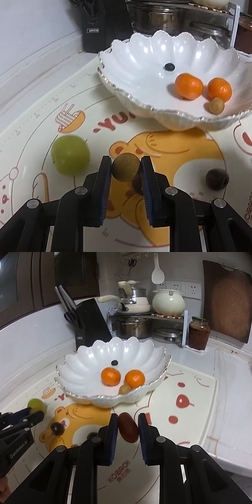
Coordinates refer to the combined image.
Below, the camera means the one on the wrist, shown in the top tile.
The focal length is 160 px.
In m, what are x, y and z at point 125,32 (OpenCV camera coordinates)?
(-0.003, -0.290, 0.442)

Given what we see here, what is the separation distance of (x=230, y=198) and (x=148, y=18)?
560 mm

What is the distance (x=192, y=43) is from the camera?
1.049 ft

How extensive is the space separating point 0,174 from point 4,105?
0.621 ft

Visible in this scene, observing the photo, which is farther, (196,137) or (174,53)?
(174,53)

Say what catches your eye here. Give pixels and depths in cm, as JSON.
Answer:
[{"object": "small tan fruit", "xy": [217, 105], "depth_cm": 21.3}, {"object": "green apple", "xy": [70, 158], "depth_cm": 16.5}, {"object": "dark plum", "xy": [217, 179], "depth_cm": 15.1}, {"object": "round brown-green fruit", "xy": [126, 170], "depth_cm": 10.9}, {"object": "black knife block", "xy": [101, 15], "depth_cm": 34.0}, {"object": "dark berry", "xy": [169, 66], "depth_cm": 31.2}]

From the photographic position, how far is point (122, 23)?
1.352 feet

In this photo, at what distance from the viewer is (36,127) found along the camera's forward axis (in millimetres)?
248

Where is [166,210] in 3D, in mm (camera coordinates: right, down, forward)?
(20, 41, 68)

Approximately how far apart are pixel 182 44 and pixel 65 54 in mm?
322

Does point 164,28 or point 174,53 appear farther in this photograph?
point 164,28

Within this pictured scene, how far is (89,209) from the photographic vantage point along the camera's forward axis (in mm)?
69

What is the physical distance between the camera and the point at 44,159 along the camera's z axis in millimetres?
207

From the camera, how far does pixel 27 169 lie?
196 millimetres

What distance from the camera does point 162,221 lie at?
64mm

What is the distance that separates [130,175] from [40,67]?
38.5cm

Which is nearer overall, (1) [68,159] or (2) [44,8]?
(1) [68,159]

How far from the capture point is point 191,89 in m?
0.229
